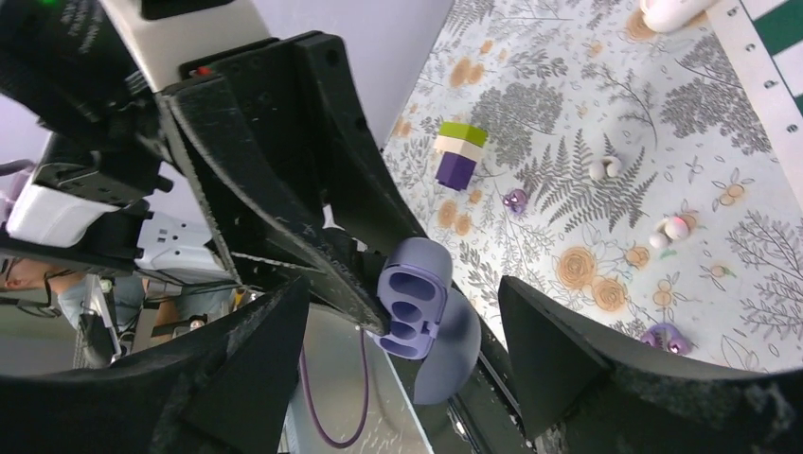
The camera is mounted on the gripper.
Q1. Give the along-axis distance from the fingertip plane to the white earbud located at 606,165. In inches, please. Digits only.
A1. 8.0

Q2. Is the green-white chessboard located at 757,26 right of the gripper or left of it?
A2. right

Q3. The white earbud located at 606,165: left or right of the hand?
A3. right

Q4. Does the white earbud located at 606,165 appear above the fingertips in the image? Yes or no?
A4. Yes

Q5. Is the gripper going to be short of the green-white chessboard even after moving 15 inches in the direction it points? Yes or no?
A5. No

